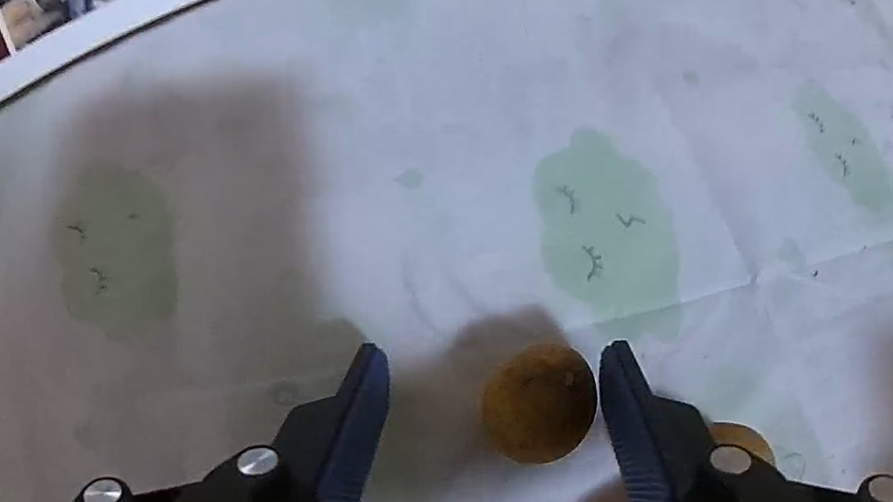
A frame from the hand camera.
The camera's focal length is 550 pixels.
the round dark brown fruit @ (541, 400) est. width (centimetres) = 2.5
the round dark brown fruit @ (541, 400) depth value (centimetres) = 11.0
